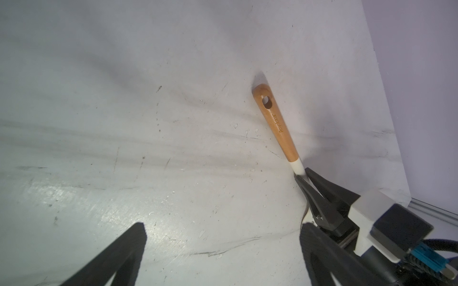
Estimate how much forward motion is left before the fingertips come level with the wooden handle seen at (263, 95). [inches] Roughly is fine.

5

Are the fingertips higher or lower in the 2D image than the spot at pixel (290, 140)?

Lower.

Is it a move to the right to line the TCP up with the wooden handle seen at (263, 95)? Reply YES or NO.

YES.

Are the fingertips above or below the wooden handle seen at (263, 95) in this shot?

Below.

